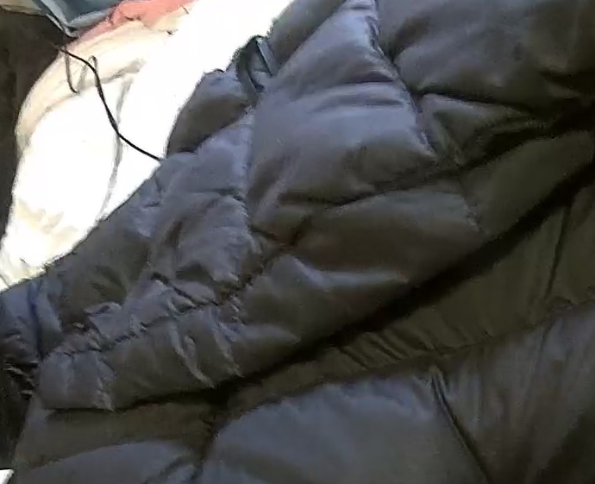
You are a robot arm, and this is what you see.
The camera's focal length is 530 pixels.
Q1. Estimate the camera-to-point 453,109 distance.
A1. Somewhere near 11.7 centimeters.

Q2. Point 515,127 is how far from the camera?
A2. That's 10.8 centimeters.

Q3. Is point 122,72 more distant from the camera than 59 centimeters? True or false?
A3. True.

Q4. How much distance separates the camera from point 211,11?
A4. Maybe 63.4 centimeters.

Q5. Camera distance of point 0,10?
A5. Roughly 90.3 centimeters.

